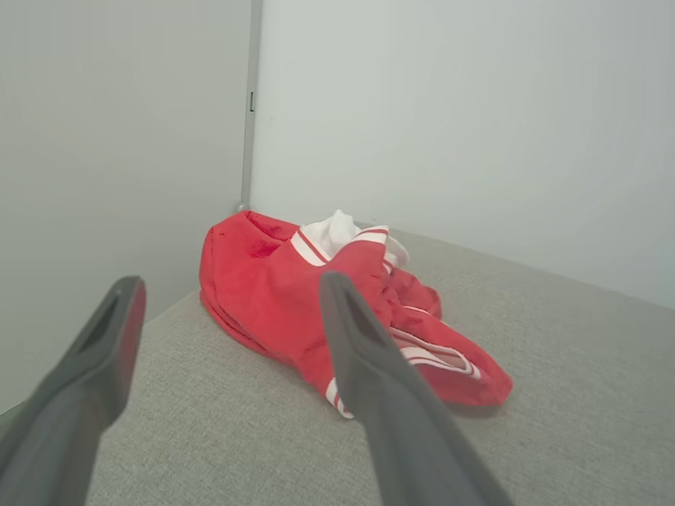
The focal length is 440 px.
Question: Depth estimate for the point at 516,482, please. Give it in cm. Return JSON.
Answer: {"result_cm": 27.5}

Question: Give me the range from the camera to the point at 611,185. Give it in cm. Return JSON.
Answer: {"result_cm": 67.9}

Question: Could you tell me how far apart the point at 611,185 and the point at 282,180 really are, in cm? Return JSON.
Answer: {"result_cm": 53.5}

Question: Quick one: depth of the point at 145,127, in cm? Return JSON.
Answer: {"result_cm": 62.9}

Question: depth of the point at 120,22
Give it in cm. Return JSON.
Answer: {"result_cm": 53.9}

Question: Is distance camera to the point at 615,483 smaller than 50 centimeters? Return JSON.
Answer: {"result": true}

